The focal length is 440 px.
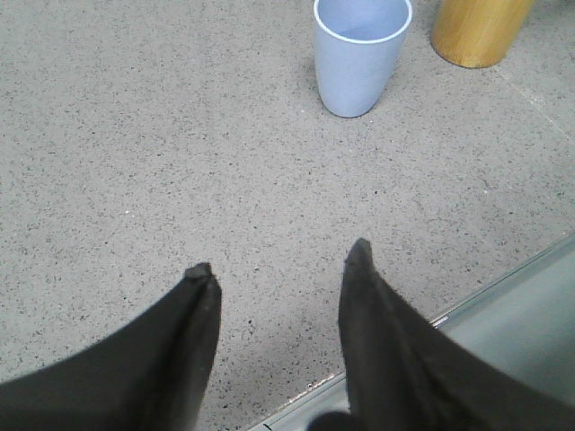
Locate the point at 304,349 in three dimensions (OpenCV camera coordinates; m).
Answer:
(0.012, 0.114, 0.327)

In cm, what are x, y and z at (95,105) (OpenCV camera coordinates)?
(-19.4, -9.1, 44.7)

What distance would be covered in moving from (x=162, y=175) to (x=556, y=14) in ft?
1.541

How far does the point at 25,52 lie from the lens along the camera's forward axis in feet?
1.594

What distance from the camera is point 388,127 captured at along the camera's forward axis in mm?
427

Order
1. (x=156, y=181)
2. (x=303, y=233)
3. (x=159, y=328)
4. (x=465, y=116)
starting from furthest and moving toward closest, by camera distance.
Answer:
(x=465, y=116), (x=156, y=181), (x=303, y=233), (x=159, y=328)

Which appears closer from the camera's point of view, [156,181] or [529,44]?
[156,181]

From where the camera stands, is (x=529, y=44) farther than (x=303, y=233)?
Yes

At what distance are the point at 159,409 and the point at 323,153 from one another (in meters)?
0.352

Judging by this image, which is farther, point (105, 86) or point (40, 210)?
point (105, 86)

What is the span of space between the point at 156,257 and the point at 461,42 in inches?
14.06

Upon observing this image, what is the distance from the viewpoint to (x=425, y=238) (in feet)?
1.214

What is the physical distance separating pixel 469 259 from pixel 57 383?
34.8 centimetres

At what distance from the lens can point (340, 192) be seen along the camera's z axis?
1.287ft

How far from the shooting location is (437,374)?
71 millimetres

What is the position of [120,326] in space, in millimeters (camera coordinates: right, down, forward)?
(-127, 99, 337)

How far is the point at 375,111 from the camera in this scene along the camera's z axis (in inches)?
17.22

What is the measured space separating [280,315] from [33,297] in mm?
195

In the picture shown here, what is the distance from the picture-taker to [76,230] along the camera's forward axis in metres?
0.379

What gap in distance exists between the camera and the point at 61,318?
1.121 ft

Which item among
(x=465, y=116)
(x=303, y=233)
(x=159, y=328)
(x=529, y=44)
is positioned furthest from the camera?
(x=529, y=44)

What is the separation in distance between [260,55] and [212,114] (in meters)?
0.093

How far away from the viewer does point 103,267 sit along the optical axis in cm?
36.2
